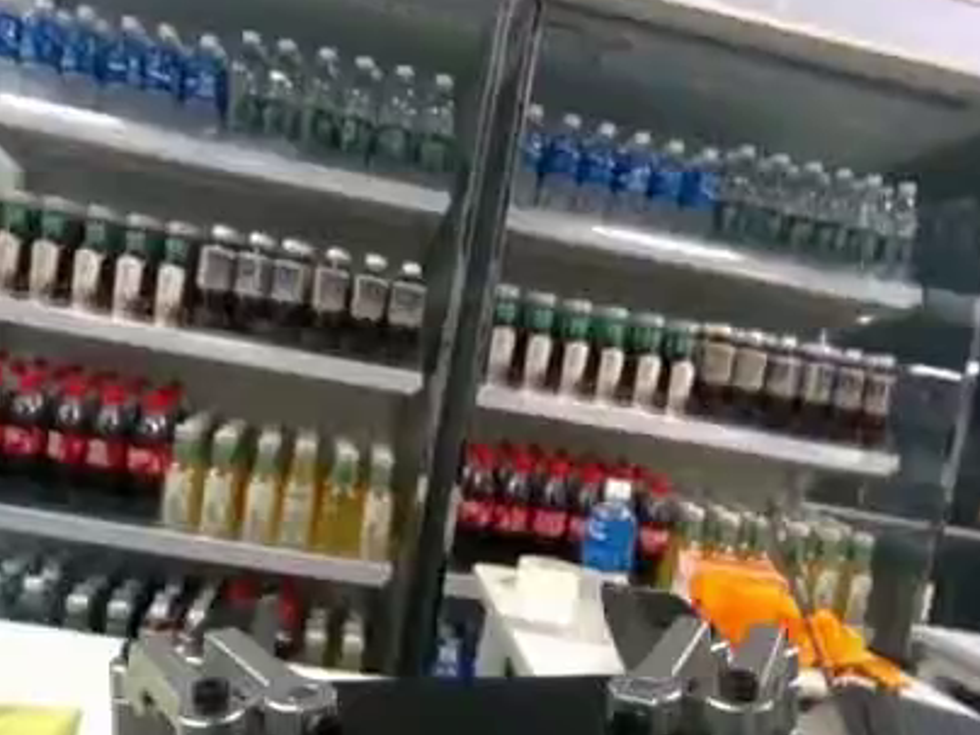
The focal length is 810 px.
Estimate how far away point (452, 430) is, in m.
1.363
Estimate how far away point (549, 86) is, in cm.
155.1
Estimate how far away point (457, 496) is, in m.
1.380
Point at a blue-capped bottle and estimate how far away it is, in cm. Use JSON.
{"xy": [561, 146], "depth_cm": 153.7}
